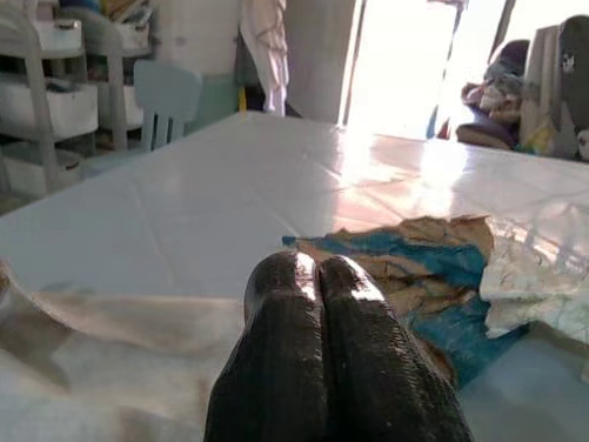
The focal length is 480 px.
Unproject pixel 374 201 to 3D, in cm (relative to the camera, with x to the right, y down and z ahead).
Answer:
(7.9, -1.9, 47.9)

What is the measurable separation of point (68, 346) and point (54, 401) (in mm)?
38

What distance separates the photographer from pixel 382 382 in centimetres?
6.0

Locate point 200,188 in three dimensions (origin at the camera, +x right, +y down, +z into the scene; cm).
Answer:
(-9.2, -3.1, 46.0)

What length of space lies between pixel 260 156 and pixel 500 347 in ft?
1.272

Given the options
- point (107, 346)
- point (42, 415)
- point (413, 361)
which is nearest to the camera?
point (413, 361)

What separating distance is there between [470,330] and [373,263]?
0.227 ft

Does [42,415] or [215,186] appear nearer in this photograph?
[42,415]

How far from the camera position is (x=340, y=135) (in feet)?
2.385

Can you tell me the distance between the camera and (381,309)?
75mm

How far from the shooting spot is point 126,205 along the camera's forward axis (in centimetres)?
40.5

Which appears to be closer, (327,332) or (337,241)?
(327,332)

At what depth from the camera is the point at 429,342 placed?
0.806ft

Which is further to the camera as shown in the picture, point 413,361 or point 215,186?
point 215,186

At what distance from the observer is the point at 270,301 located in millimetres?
73

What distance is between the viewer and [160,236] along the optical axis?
0.355 metres

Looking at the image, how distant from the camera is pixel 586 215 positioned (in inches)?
20.09

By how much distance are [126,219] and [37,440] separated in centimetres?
22.7

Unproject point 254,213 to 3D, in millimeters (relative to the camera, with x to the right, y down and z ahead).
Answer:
(-36, -7, 419)

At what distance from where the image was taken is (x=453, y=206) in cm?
49.3

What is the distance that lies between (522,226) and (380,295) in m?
0.431

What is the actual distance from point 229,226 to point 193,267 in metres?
0.075

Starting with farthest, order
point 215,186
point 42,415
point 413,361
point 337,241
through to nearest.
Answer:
point 215,186 > point 337,241 > point 42,415 > point 413,361
